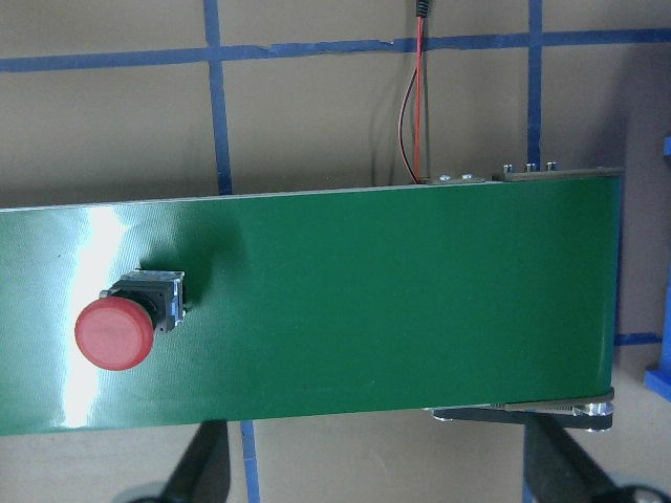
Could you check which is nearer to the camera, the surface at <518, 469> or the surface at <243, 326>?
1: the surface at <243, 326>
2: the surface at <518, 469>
1
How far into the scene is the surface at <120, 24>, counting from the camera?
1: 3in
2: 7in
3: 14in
3
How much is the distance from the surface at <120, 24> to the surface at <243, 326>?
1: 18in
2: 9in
2
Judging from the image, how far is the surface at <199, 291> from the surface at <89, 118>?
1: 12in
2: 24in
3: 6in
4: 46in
3
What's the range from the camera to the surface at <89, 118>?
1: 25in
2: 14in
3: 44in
2
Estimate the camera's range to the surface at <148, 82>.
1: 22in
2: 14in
2
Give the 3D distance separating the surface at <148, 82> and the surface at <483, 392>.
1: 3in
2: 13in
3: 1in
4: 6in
2
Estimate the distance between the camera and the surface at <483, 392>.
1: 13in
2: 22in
1
